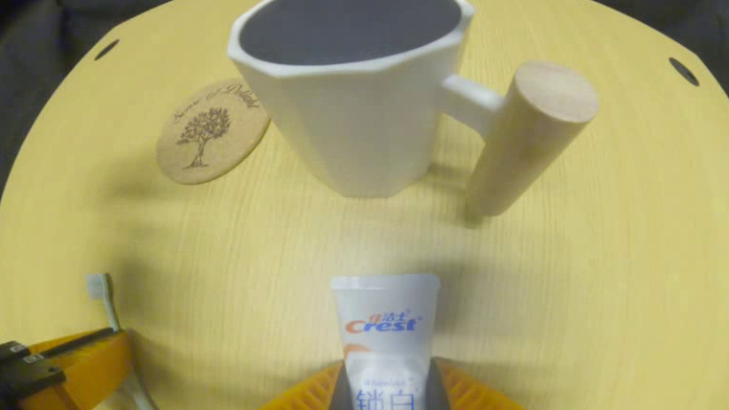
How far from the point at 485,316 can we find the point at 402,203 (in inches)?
2.77

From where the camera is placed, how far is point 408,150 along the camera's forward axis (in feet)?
0.347

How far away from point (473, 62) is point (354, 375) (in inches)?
7.90

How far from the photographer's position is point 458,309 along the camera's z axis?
0.406 ft

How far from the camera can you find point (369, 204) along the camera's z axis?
0.142 m

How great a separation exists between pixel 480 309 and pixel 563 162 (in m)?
0.101

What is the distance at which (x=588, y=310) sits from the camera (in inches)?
4.58

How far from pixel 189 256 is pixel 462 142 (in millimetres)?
155

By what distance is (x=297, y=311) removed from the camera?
0.128 meters

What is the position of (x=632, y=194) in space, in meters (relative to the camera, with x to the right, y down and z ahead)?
(0.159, -0.014, 0.132)

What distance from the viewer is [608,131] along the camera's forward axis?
0.144 metres

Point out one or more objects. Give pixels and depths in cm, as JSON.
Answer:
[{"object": "cup", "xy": [351, 81], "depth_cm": 6.3}, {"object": "toothpaste", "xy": [386, 366], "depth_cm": 10.6}]

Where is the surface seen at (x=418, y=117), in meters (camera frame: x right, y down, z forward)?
(0.015, -0.030, 0.087)

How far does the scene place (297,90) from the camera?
68 mm

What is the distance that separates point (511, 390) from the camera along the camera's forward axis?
0.109 metres
